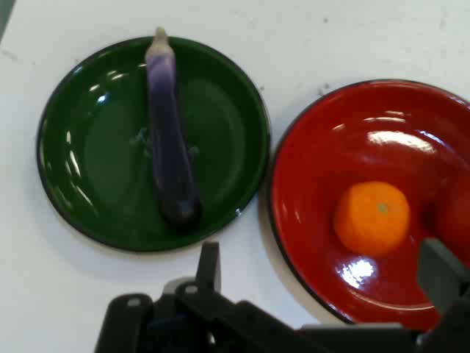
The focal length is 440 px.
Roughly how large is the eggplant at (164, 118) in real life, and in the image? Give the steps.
True size ≈ 18.7 cm
Opposite edges: (151, 45), (184, 226)
Size in pixels = √((184 - 151)² + (226 - 45)²) = 184 px
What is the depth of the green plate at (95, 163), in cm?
42.3
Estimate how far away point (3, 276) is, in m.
0.413
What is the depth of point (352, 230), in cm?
38.8
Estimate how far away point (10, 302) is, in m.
0.405
